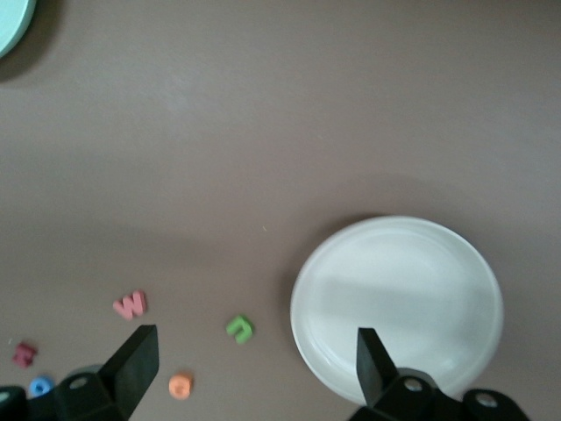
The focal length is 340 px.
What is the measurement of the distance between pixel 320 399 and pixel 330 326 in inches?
3.68

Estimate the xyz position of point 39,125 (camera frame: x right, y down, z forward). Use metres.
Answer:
(-0.256, -0.091, 0.354)

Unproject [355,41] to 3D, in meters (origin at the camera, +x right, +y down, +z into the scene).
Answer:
(0.067, -0.157, 0.311)

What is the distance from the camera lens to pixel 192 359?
38.4cm

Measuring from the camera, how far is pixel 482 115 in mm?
311

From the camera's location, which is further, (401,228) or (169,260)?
(169,260)

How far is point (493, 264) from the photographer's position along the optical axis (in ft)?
1.096

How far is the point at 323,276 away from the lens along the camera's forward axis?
0.342 meters

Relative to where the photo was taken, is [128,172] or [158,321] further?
[158,321]

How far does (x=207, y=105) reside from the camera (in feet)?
1.094

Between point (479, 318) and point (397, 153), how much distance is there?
0.181m

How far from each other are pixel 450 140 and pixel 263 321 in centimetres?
26.3

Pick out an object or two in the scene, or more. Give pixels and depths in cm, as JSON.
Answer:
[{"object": "beige plate", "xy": [398, 302], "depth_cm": 34.5}]

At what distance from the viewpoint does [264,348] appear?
37.3 centimetres

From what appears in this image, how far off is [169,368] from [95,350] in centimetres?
9.1

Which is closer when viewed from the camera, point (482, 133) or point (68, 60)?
point (482, 133)

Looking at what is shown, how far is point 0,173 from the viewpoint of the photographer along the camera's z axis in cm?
36.8

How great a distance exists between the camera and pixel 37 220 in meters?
0.373
